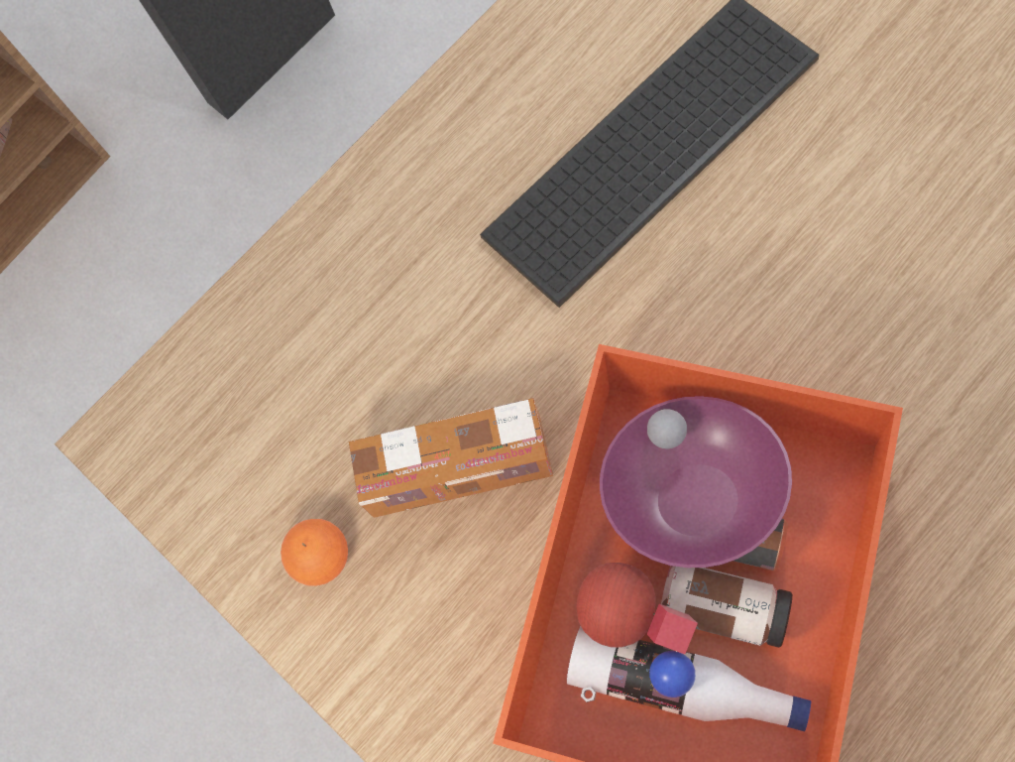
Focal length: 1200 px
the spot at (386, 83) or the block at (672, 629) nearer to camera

the block at (672, 629)

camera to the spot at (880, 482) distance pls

3.7 ft

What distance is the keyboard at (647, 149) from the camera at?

4.6 ft

